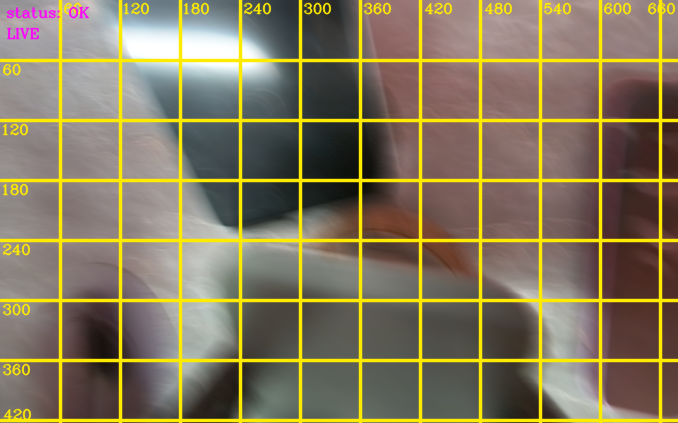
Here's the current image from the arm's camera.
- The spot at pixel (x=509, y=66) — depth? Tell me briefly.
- About 161 mm from the camera.
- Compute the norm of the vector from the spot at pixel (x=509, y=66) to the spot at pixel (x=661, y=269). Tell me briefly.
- Straight line: 117 mm.
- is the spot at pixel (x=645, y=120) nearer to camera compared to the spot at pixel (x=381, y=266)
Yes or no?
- no
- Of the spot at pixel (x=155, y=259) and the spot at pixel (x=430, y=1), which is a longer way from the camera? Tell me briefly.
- The spot at pixel (x=155, y=259), it's more distant.
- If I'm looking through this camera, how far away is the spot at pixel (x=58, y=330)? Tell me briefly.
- About 186 mm.
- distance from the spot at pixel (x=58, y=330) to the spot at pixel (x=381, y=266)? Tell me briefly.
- Roughly 208 mm.
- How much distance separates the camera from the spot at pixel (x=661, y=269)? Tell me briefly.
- Roughly 142 mm from the viewpoint.
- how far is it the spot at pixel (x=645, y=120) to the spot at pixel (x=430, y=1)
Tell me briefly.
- About 122 mm apart.
